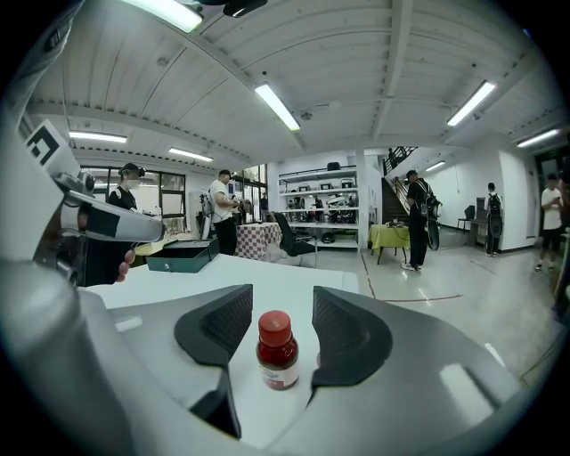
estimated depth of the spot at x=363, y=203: 2920mm
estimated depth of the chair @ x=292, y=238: 1768mm
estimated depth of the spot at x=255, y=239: 2164mm
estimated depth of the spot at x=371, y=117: 2033mm
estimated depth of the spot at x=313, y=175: 3111mm
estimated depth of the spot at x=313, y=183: 3722mm
